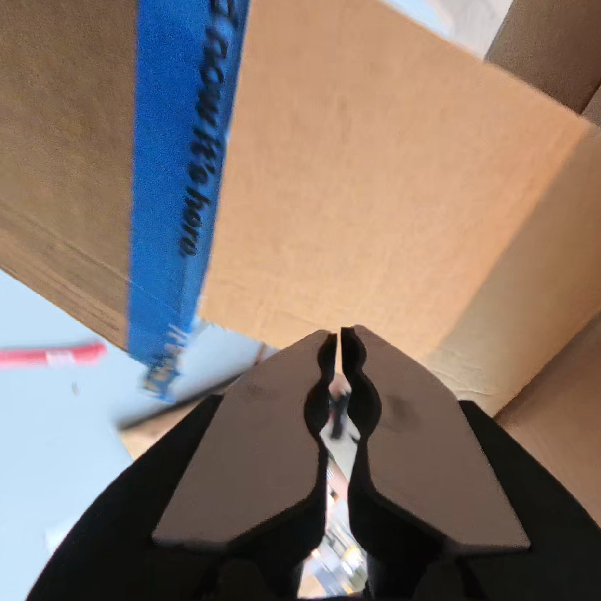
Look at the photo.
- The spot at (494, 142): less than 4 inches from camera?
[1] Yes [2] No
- [2] No
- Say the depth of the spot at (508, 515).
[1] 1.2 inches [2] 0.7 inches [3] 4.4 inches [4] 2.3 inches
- [4] 2.3 inches
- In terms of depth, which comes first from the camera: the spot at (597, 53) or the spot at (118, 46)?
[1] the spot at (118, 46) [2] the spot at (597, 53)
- [1] the spot at (118, 46)
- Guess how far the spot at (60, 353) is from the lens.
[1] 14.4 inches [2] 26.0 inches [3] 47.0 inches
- [2] 26.0 inches
